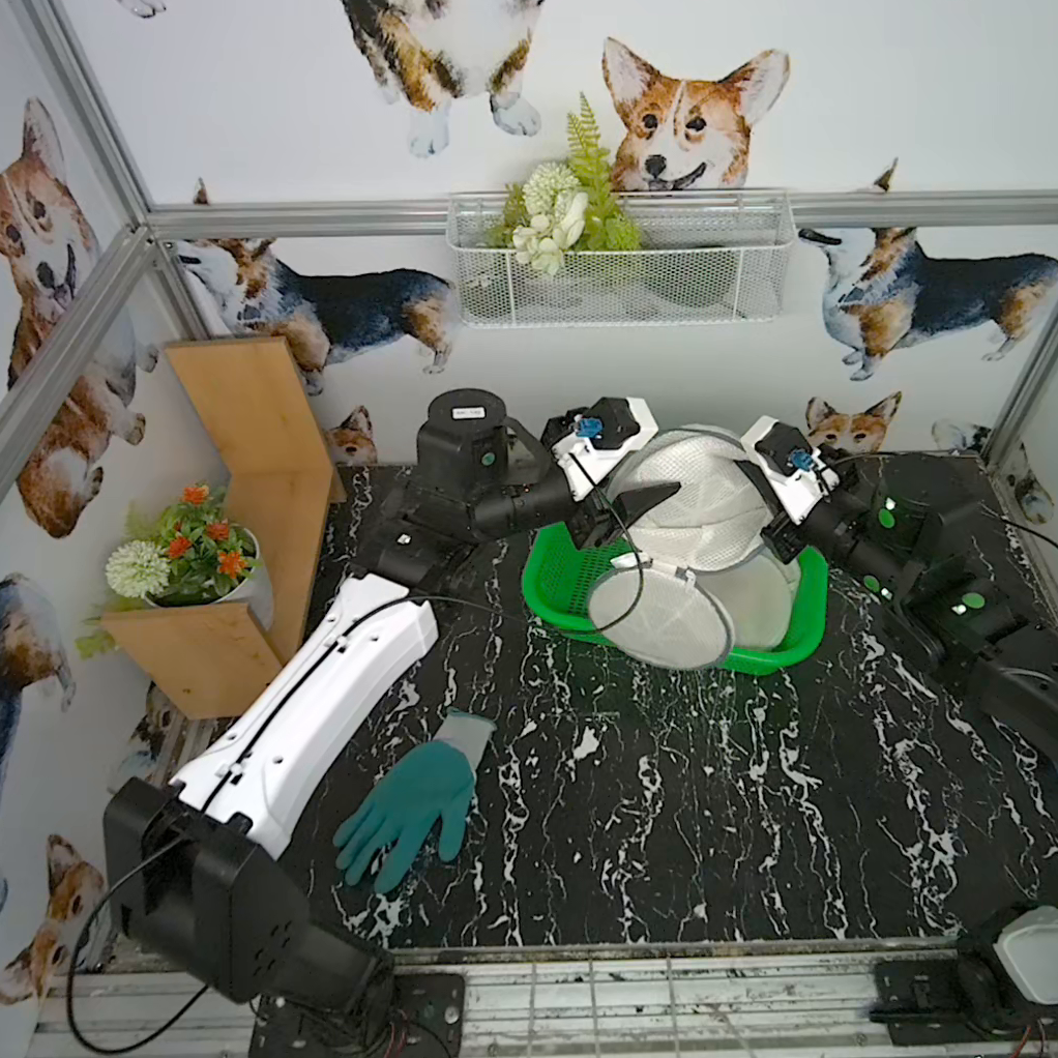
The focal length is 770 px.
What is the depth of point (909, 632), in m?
0.571
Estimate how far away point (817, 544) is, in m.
0.658
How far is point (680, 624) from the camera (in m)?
0.784
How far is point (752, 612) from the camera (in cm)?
101.2
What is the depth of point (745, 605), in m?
1.012
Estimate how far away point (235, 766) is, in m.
0.440
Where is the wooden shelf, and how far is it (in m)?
(258, 413), 1.050 m
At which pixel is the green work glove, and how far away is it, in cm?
(423, 783), 91.1 cm
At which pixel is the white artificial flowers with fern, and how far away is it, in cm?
(558, 210), 80.7 cm
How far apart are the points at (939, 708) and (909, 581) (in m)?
0.483
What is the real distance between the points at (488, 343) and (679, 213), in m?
0.338
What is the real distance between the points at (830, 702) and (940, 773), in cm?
14.5
